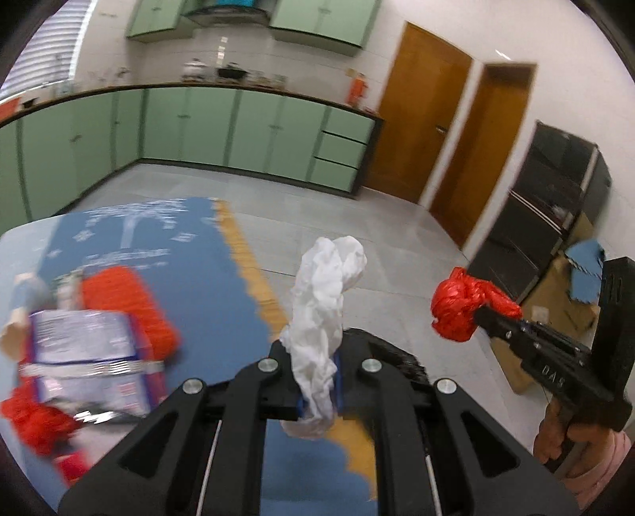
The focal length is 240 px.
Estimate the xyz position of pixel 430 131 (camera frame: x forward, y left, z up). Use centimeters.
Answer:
(220.8, -121.7, 140.4)

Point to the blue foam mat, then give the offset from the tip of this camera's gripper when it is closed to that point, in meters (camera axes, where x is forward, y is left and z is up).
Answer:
[206,278], offset (0.143, 0.137, 0.013)

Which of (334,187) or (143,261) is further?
(334,187)

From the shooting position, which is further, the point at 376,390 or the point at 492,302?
the point at 492,302

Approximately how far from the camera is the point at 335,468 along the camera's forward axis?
5.70 inches

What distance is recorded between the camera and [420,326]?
1.041 m

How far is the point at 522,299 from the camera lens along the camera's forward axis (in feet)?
2.969

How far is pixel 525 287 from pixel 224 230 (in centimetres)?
132.2

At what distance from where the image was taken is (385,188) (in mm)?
2608

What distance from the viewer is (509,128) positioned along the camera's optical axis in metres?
1.503

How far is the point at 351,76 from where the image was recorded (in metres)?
1.868

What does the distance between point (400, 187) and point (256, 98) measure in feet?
5.962

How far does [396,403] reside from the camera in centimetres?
6.0

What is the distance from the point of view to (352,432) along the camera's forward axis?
0.182 meters

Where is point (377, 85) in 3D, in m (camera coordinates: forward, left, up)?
(1.927, -0.576, 1.733)

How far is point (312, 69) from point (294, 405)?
8.432 ft

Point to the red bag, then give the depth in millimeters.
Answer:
[462,308], 165 millimeters

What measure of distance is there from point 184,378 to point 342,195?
206.1cm

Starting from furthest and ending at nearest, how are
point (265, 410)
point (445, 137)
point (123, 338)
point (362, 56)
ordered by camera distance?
point (445, 137)
point (362, 56)
point (123, 338)
point (265, 410)
